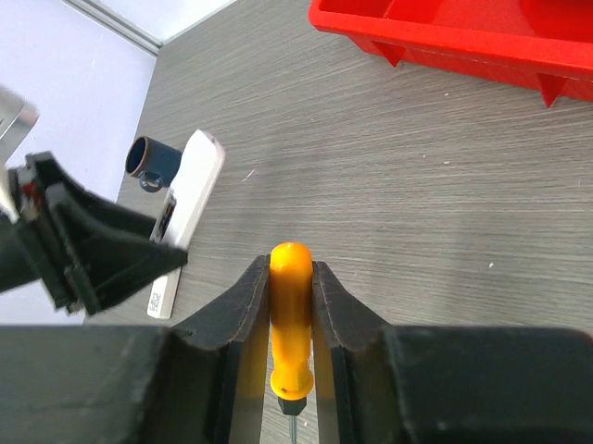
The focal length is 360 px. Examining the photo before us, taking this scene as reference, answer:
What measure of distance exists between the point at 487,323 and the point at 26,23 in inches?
35.25

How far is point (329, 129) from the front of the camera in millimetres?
396

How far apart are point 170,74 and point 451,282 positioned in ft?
2.240

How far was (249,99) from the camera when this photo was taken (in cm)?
51.4

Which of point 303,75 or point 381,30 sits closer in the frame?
point 381,30

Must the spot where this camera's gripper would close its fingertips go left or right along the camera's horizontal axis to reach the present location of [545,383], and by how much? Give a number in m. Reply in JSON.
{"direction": "right", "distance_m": 0.024}

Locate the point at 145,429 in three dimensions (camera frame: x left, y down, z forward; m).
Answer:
(0.013, 0.017, 0.030)

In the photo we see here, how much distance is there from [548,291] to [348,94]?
0.264 metres

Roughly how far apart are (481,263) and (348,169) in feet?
0.509

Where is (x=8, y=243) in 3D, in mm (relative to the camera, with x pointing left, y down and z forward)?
(189, 15, 235)

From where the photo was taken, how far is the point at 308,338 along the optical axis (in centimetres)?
14.1

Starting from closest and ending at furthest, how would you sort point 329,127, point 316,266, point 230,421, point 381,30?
point 230,421
point 316,266
point 381,30
point 329,127

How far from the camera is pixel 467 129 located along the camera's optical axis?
0.293m

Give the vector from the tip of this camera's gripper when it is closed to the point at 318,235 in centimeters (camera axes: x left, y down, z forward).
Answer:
(-2.4, -0.4, 22.1)

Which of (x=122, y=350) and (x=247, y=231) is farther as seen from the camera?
(x=247, y=231)

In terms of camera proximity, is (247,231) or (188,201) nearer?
(188,201)

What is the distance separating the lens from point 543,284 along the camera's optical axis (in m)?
0.233

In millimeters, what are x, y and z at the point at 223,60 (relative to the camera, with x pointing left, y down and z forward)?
(122, -266, 595)

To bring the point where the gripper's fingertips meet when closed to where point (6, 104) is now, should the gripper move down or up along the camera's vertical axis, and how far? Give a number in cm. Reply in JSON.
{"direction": "up", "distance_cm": 8.5}

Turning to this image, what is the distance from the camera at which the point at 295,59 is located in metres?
0.467

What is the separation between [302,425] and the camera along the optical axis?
0.326m

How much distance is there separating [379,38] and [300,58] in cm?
20.1

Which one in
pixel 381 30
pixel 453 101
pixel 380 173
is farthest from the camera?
pixel 380 173

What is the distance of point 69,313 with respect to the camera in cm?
26.2

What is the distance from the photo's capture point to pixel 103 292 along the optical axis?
269 millimetres

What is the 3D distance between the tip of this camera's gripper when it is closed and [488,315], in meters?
0.175

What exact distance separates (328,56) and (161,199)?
0.365 m
